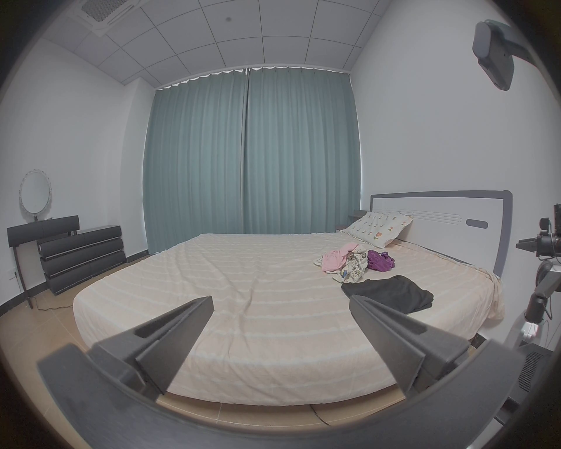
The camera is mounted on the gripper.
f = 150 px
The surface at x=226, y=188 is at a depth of 193.0 centimeters.
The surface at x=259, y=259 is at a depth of 90.2 centimeters.
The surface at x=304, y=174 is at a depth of 192.9 centimeters.
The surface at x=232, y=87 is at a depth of 170.9 centimeters.
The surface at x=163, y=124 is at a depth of 174.4 centimeters.
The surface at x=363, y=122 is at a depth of 166.1 centimeters.
